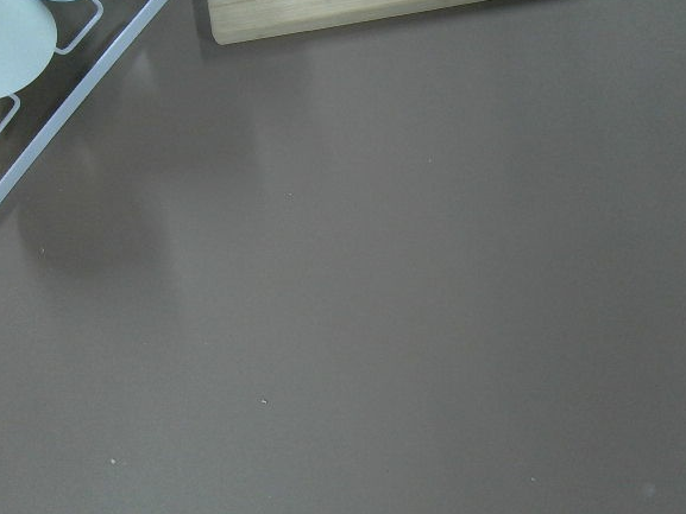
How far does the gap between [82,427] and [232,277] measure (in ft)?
0.471

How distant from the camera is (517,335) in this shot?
14.72 inches

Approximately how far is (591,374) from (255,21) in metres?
0.330

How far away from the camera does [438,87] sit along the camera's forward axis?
15.13 inches

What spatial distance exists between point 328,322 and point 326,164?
0.109 m

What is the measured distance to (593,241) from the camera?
1.233 ft

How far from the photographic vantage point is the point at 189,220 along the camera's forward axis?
384 mm

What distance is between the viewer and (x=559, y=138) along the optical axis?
380mm

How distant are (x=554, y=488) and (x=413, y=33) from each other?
32.6cm

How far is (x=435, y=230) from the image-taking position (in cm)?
37.9

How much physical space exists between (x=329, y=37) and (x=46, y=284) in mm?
261

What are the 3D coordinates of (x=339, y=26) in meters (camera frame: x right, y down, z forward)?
(-0.002, -0.162, 0.388)

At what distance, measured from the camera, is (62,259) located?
1.263ft

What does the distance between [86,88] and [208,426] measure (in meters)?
0.249

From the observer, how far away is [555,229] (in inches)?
14.83

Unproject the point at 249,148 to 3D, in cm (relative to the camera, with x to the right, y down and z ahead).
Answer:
(-6.5, -7.5, 38.5)

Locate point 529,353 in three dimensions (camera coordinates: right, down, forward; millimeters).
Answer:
(126, 65, 373)

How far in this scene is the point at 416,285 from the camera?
377 millimetres
